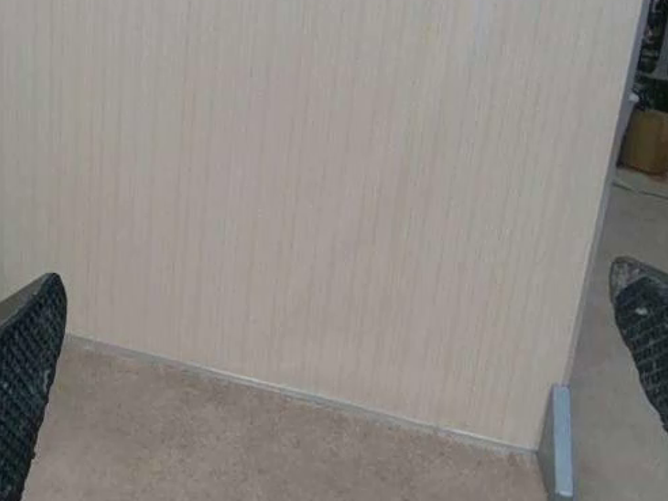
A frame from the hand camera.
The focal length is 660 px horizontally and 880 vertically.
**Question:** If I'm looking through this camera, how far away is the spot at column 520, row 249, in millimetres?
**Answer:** The camera is 1136 mm from the spot at column 520, row 249.

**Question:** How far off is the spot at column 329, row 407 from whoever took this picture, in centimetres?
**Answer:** The camera is 121.4 cm from the spot at column 329, row 407.

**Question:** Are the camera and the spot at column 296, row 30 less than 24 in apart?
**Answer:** no

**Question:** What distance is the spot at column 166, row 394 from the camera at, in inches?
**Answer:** Looks like 45.1 in.

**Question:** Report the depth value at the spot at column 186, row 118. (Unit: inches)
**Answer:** I'd say 44.6 in.

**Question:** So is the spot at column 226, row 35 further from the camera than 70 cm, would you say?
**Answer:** yes

